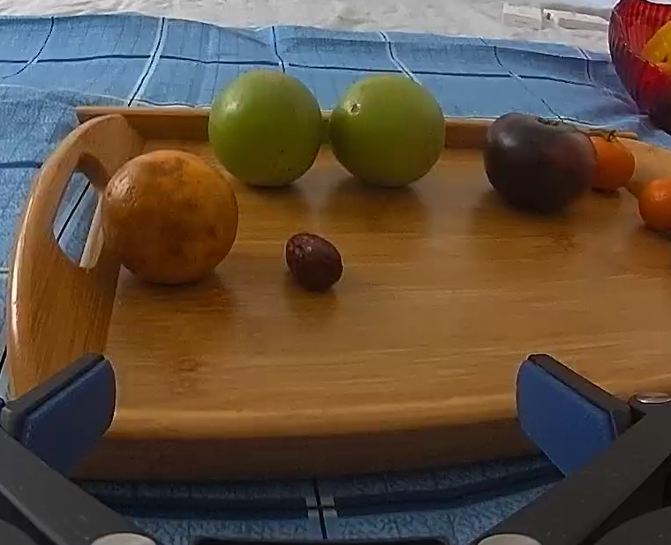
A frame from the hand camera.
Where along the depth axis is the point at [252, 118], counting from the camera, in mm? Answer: 307 millimeters.
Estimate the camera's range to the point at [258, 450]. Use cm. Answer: 17.9 centimeters.
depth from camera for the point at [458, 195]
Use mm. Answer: 351 millimeters.
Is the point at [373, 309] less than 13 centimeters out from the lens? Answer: No.
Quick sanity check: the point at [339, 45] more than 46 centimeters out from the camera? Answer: Yes.
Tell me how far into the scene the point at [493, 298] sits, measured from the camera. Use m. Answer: 0.276 meters.
